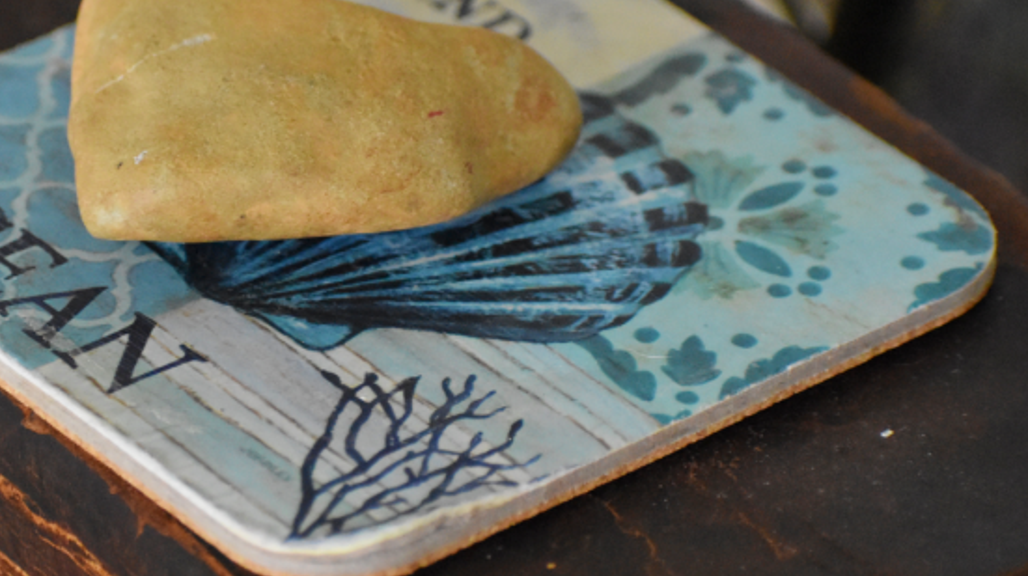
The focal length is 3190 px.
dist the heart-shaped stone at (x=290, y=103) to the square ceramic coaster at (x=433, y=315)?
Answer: 2.7 cm
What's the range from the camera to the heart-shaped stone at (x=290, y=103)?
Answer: 32.7 cm
